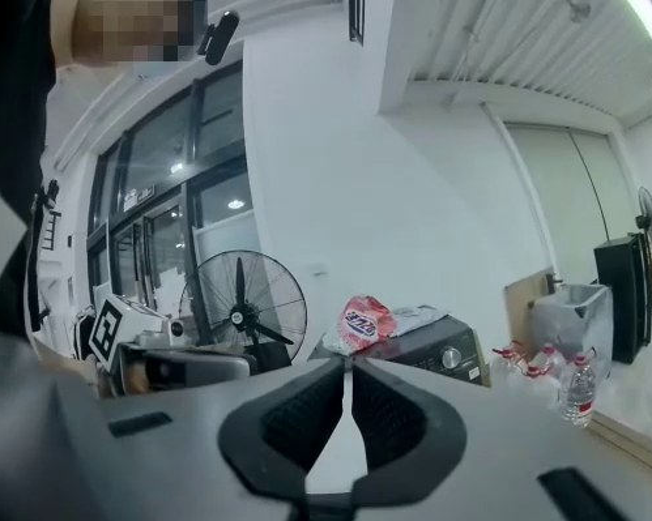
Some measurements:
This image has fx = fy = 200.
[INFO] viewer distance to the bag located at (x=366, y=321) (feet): 2.4
